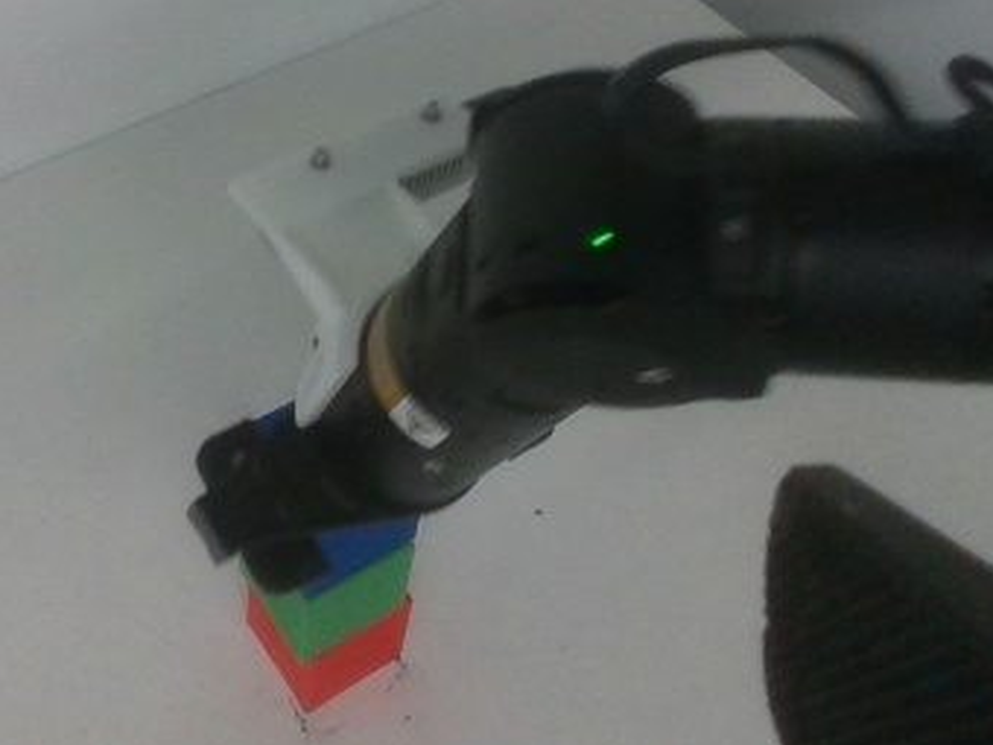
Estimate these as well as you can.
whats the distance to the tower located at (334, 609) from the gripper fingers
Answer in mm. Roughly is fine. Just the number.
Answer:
400
